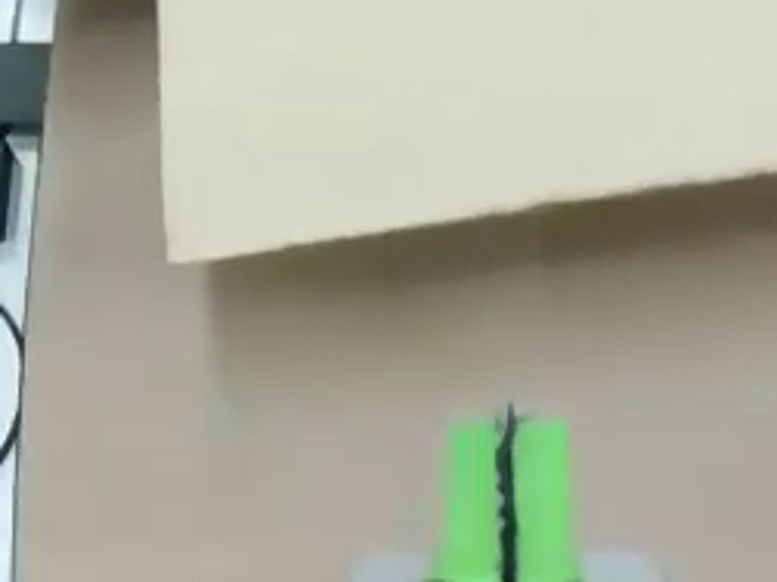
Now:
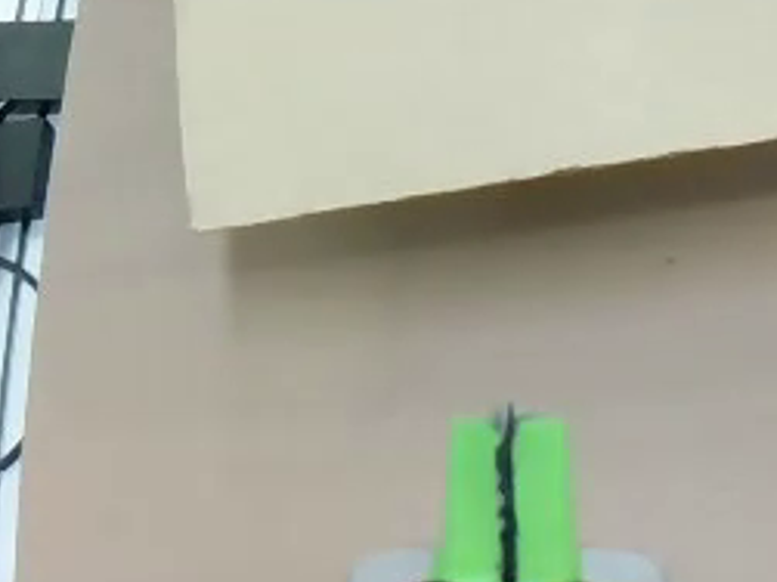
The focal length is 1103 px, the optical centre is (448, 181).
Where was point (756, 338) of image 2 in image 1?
[707, 381]
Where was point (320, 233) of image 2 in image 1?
[298, 279]
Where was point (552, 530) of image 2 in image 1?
on the gripper
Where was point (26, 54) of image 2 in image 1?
out of view
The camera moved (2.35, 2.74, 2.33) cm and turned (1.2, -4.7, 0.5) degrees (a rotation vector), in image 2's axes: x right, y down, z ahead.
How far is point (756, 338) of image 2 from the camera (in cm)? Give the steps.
Match in image 1: (707, 381)
Lens distortion: too large to triangulate
Depth by eye ≈ 35.3 cm
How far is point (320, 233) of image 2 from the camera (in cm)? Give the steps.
Match in image 1: (298, 279)
Lens distortion: small
Without the rotation = (298, 279) rotated by (-1.2, 4.7, -0.5) degrees = (390, 302)
Shift in x = 390 - 320 = 70 px
Pixels from centre = 390 - 448 = -58 px
Depth = (focal length · move right - pixels from centre · move ahead) / shift = (1103 · 2.35 - (-58) · 2.33) / 70 = (2592.05 - (-135.14)) / 70 = 2727.19 / 70 = 39.0 cm
